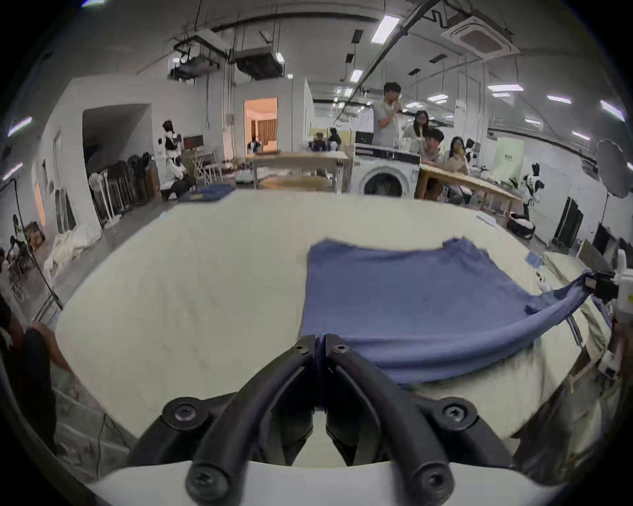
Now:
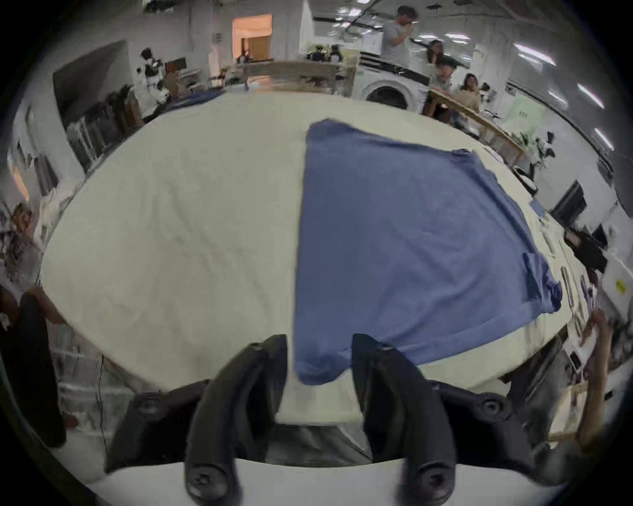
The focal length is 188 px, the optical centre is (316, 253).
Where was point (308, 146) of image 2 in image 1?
[309, 272]
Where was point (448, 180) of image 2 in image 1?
[438, 283]
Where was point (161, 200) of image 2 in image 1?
[182, 318]
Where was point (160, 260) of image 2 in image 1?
[186, 377]
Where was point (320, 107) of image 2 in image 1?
[320, 214]
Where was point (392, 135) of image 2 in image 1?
[385, 242]
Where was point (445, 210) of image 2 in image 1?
[432, 321]
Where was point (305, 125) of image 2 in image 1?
[306, 246]
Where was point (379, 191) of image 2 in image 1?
[370, 318]
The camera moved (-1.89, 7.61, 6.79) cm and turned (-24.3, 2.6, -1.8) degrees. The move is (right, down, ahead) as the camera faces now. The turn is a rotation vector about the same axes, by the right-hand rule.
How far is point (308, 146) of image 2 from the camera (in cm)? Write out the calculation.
In image 1: (309, 272)
Lens distortion: too large to triangulate
Depth by eye ≈ 32.7 cm
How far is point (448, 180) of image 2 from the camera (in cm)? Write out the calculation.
In image 1: (438, 283)
Lens distortion: too large to triangulate
Depth by eye ≈ 33.5 cm
